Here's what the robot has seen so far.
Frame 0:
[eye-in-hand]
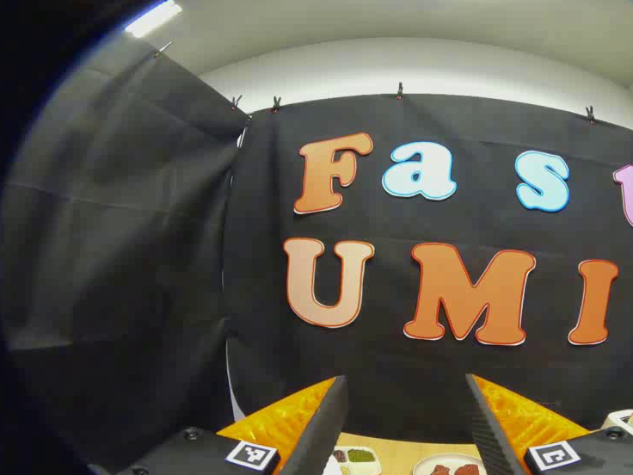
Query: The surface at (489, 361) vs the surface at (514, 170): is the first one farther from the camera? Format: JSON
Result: {"estimate": false}
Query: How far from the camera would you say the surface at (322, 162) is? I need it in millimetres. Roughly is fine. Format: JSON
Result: {"estimate_mm": 992}
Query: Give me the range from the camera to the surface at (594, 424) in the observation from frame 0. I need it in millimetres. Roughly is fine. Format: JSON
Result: {"estimate_mm": 277}
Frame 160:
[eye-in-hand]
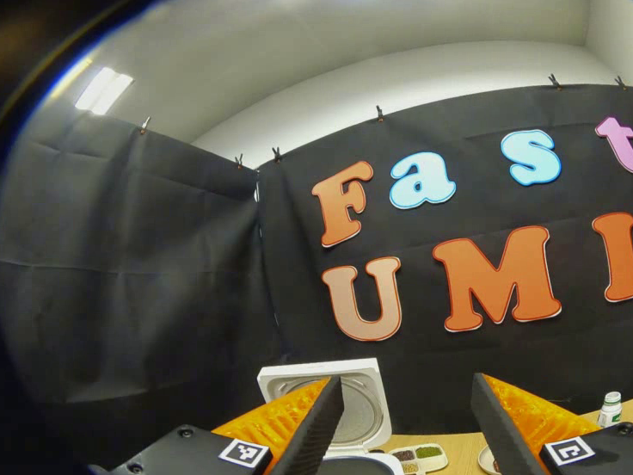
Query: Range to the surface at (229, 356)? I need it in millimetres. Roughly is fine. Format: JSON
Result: {"estimate_mm": 899}
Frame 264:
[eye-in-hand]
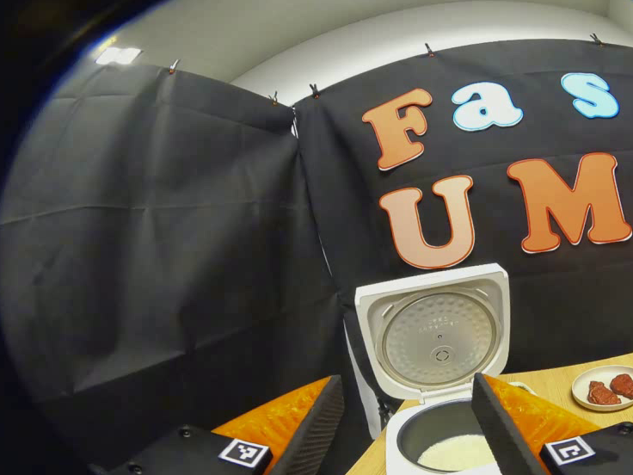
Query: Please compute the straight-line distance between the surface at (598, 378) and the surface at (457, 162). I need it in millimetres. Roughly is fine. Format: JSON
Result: {"estimate_mm": 839}
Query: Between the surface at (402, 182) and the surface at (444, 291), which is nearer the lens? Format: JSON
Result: {"estimate": "surface at (444, 291)"}
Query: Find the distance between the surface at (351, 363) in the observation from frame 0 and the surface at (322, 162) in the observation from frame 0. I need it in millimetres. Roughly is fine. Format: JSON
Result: {"estimate_mm": 793}
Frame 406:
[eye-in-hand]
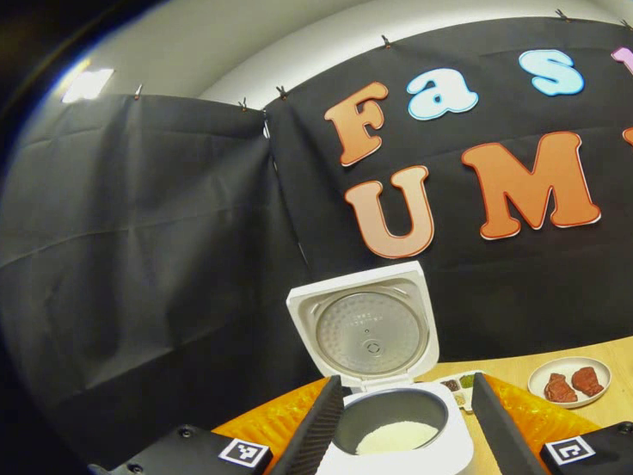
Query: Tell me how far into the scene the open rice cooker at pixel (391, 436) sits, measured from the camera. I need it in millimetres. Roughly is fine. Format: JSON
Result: {"estimate_mm": 383}
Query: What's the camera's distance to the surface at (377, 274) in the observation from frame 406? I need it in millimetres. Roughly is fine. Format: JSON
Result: {"estimate_mm": 415}
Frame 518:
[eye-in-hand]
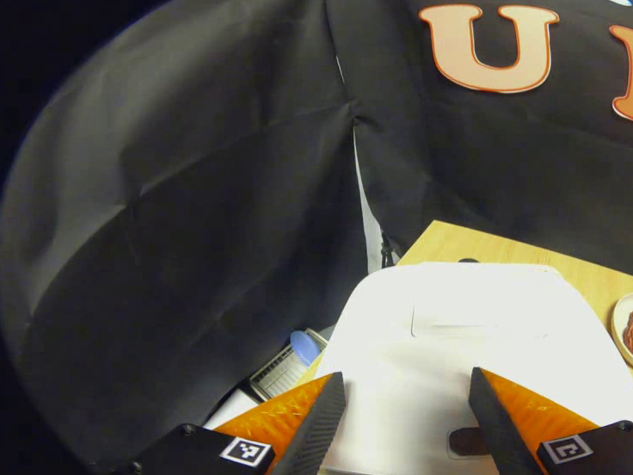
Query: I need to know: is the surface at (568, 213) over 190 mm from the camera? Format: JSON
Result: {"estimate": true}
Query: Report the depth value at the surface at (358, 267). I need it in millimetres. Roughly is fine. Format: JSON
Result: {"estimate_mm": 1148}
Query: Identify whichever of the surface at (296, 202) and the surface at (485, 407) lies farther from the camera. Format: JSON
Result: {"estimate": "surface at (296, 202)"}
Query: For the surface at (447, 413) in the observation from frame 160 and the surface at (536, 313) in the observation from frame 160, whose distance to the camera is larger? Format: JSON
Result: {"estimate": "surface at (447, 413) in the observation from frame 160"}
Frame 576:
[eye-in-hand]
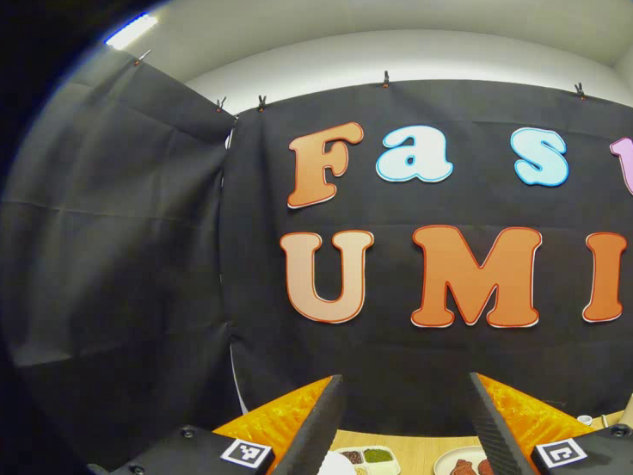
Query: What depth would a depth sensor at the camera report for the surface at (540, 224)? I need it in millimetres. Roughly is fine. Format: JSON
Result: {"estimate_mm": 535}
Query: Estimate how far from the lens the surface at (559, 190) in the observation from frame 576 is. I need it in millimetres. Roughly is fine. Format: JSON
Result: {"estimate_mm": 518}
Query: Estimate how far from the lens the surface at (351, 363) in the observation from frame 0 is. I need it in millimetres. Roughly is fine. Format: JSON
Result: {"estimate_mm": 771}
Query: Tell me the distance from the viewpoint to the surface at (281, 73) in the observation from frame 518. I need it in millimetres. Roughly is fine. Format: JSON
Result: {"estimate_mm": 588}
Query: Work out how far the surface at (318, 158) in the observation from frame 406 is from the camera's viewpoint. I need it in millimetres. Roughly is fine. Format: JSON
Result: {"estimate_mm": 1088}
